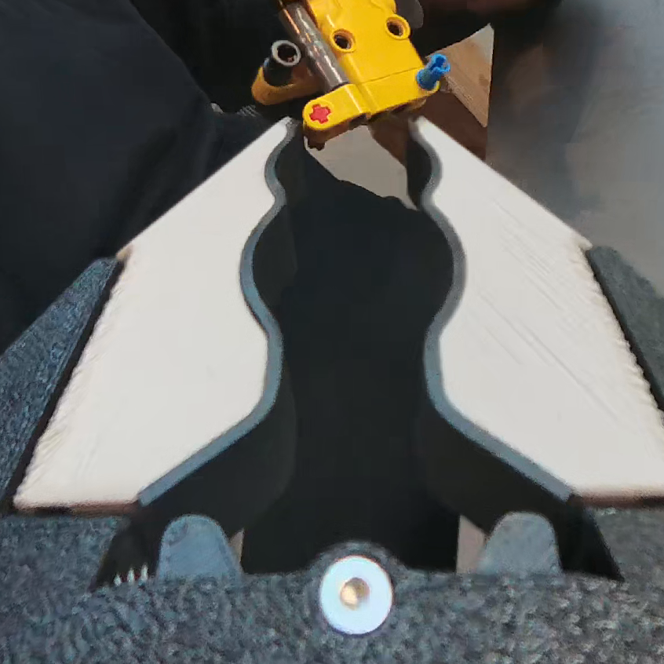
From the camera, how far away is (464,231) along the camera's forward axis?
0.319 feet

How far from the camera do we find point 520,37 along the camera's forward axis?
27.2 centimetres

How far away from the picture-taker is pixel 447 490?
0.08 meters

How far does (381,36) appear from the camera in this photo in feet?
0.47
